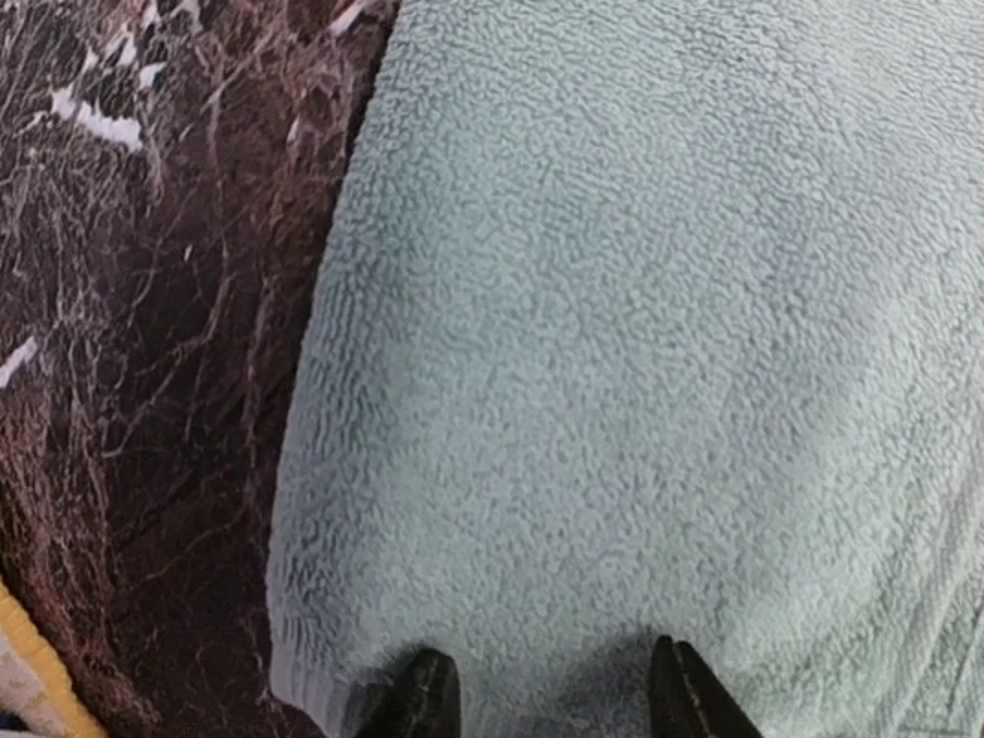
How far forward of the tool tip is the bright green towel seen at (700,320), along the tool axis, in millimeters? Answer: Approximately 27 millimeters.
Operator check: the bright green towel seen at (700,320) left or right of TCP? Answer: Looks like right.
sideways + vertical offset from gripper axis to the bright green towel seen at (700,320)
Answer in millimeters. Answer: Go 22 millimeters right and 50 millimeters up.
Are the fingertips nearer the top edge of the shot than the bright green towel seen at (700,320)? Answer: No.
